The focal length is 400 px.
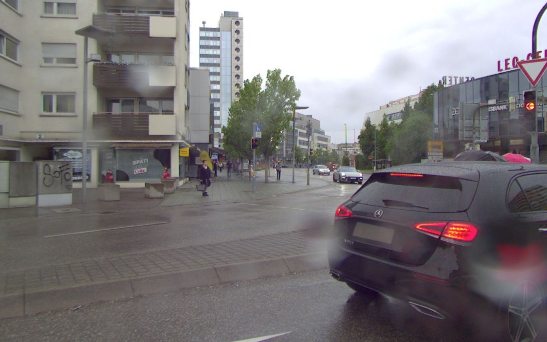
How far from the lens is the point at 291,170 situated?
1354 inches

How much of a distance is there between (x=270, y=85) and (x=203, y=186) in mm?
16764

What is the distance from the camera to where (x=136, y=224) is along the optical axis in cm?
2323

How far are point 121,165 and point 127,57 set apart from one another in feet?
19.8

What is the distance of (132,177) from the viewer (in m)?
23.3

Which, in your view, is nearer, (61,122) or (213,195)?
(213,195)

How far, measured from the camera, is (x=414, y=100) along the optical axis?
7656 cm

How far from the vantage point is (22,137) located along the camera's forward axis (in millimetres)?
22527

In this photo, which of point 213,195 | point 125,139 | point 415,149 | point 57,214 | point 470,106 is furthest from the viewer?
point 415,149

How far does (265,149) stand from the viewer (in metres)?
33.7

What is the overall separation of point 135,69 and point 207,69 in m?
11.6

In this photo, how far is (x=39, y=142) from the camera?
24.9 meters

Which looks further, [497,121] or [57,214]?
[57,214]

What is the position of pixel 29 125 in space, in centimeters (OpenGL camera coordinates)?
(-1401, 250, -2239)

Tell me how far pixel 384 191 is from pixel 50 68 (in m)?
24.0

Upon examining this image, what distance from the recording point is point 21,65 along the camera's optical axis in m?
22.1

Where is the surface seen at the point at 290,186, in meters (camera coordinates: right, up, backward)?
(0.88, -0.79, -22.24)

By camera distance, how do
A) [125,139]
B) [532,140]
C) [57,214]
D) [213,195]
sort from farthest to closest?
1. [532,140]
2. [125,139]
3. [213,195]
4. [57,214]

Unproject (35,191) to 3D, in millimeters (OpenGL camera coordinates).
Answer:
(-8014, -680, -13240)

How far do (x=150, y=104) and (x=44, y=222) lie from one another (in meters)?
13.1

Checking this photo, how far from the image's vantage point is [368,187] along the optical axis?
3672 mm

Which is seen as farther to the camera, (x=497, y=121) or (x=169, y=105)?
(x=169, y=105)

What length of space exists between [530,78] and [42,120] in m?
23.1
